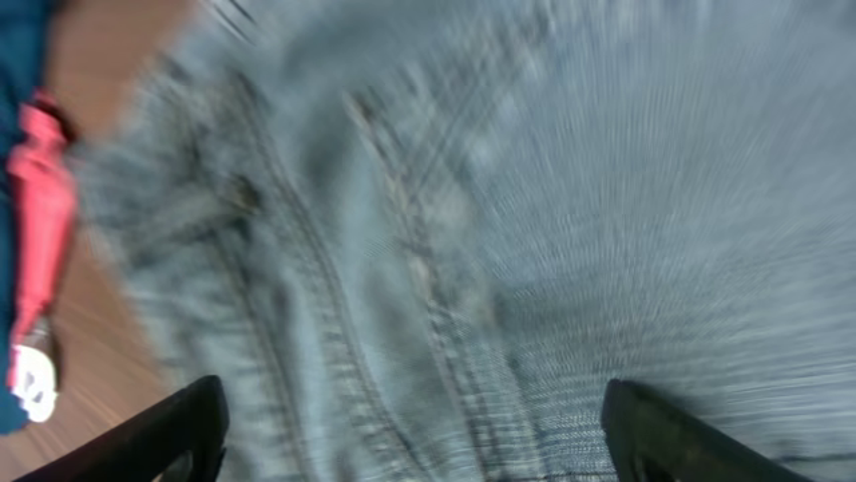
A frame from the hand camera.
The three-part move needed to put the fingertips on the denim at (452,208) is 0.4 inches to the right, 0.5 inches up and 3.4 inches forward.
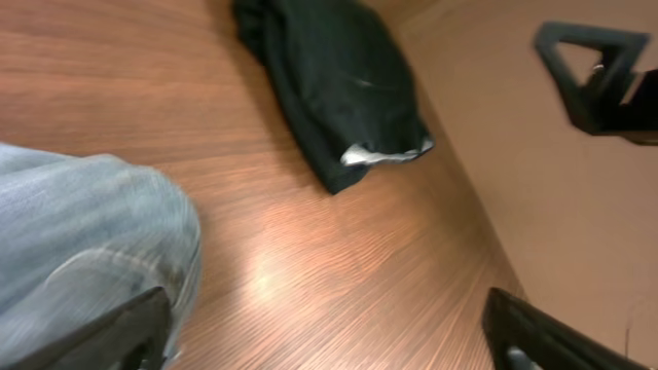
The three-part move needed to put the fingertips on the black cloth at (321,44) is 0.3 inches to the left, 2.1 inches up and 11.3 inches forward.
